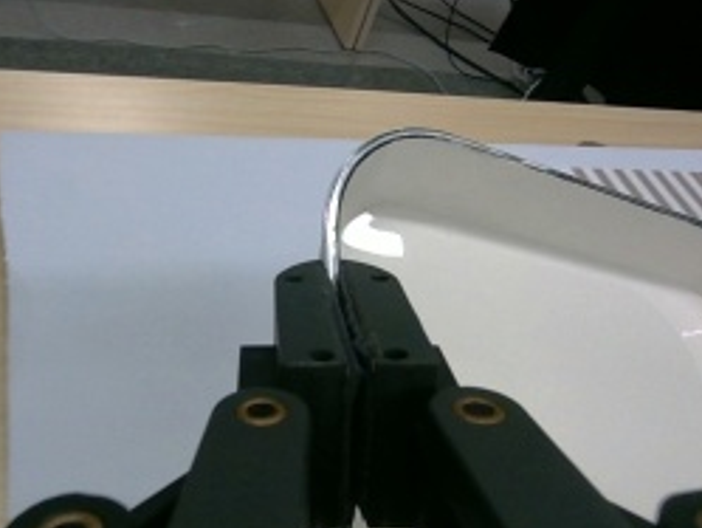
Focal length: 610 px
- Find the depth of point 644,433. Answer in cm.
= 20
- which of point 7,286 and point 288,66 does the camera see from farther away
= point 288,66
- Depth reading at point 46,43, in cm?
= 150
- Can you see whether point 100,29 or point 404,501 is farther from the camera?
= point 100,29
